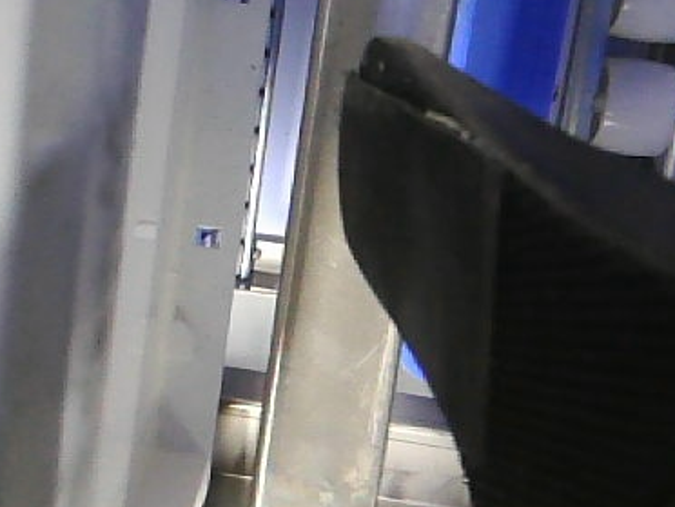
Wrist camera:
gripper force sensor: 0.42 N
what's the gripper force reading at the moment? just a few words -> 0.42 N
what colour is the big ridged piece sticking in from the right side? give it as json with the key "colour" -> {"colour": "black"}
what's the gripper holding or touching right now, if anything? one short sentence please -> it doesn't look like the gripper is holding anything.
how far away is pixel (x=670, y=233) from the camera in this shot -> The distance from the camera to pixel (x=670, y=233) comes out to 0.072 m.
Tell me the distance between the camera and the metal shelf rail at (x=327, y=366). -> In camera coordinates, the metal shelf rail at (x=327, y=366) has a depth of 0.250 m.
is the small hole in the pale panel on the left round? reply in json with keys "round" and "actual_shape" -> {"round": false, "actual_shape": "square"}
